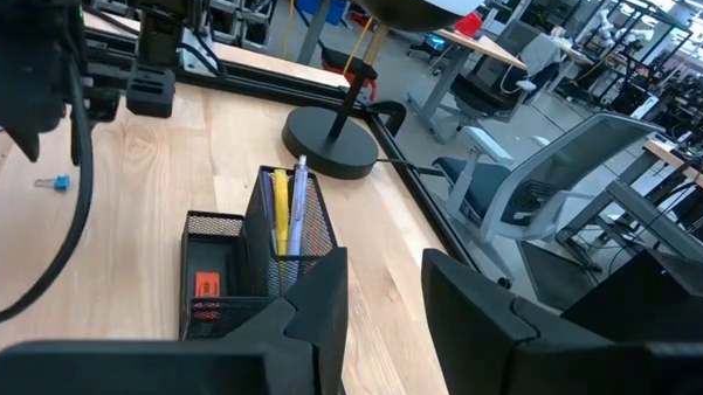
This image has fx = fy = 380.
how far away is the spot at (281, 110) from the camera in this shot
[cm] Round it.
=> 62cm
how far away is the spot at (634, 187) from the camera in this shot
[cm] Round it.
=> 238cm
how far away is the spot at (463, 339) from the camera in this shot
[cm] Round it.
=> 8cm
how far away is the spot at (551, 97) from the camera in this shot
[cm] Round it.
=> 514cm
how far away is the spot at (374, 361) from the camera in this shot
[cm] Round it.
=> 35cm
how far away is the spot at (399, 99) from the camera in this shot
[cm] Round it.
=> 325cm
